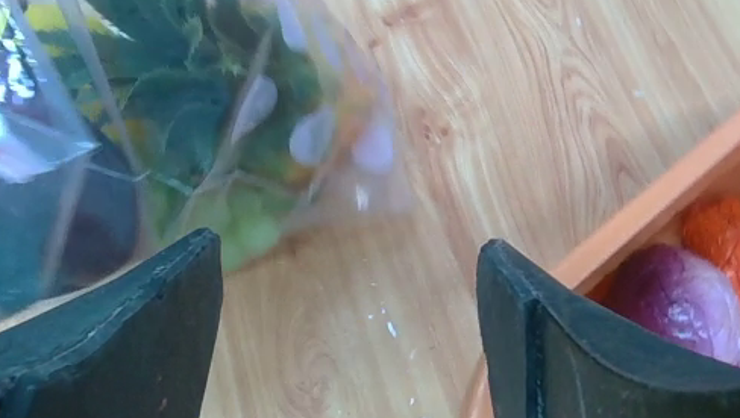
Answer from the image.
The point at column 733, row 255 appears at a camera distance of 31 centimeters.
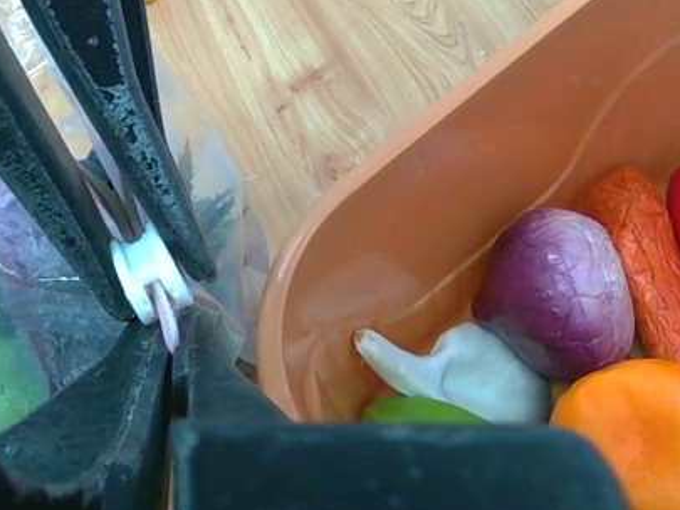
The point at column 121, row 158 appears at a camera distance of 11 centimeters.
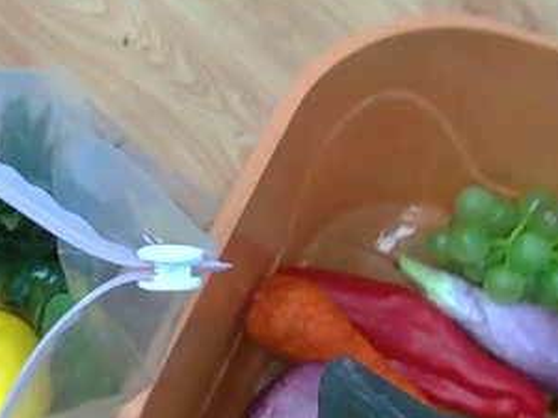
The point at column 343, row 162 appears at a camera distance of 41 centimeters.
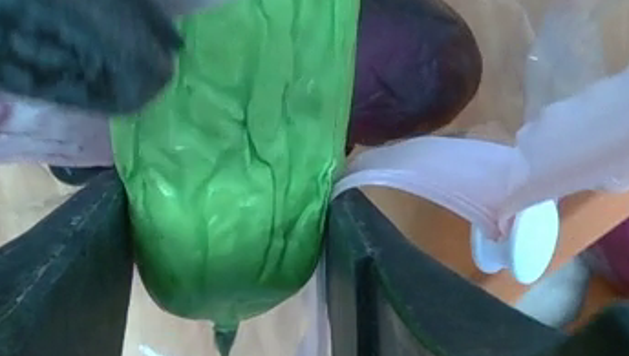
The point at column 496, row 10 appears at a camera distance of 35 centimeters.
